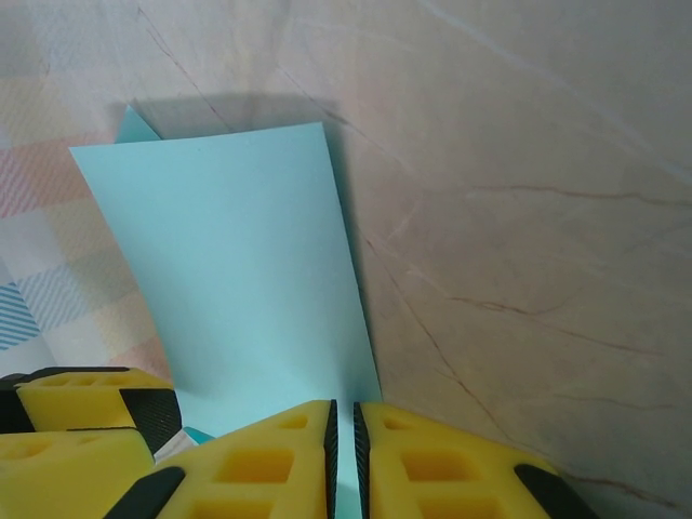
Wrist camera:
What distance separates the point at (320, 376) from the camera?
A) 0.477 metres B) 0.099 metres C) 0.217 metres D) 0.045 metres
B
What distance separates the point at (257, 174) from the camera?
A) 0.045 metres B) 0.083 metres
B
What distance separates the point at (316, 120) from the camera?
A) 0.069 metres B) 0.118 metres C) 0.024 metres D) 0.040 metres
A
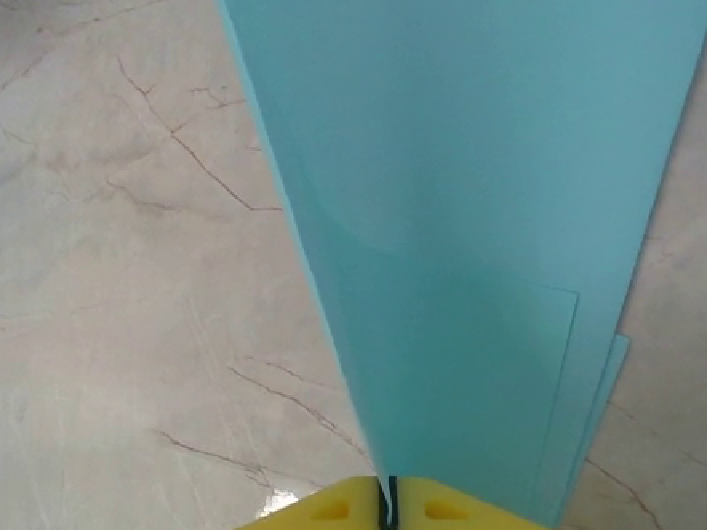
What distance separates the point at (239, 164) from the camera?
A) 0.071 metres B) 0.131 metres
B
What distance separates the point at (509, 300) from the camera?
A) 0.174 metres B) 0.099 metres
B
What distance separates the point at (341, 495) from the camera?
A) 0.081 metres B) 0.172 metres
A
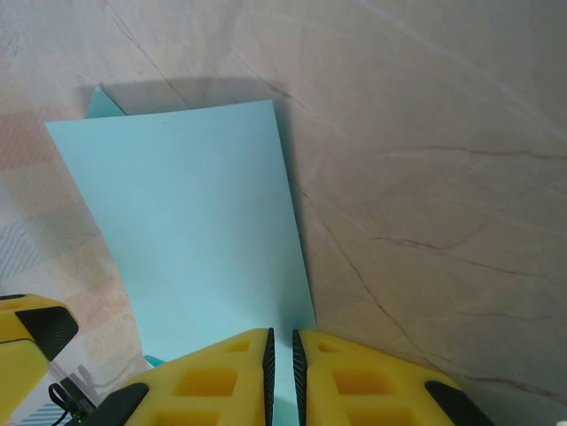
What distance separates the point at (32, 230) from the camera?
A) 0.410 metres B) 0.255 metres C) 0.659 metres
B
What distance separates the point at (324, 374) from the camera?
A) 0.065 metres B) 0.012 metres C) 0.037 metres D) 0.021 metres
A
What distance separates the point at (202, 145) from the camera?
A) 0.184 metres B) 0.085 metres
B
